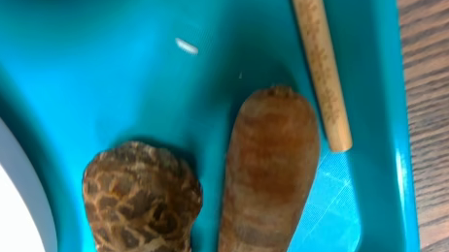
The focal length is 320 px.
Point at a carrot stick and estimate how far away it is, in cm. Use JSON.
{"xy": [271, 161], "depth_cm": 8.1}
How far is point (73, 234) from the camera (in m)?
0.129
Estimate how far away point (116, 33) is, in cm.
9.1
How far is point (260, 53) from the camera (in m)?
0.092
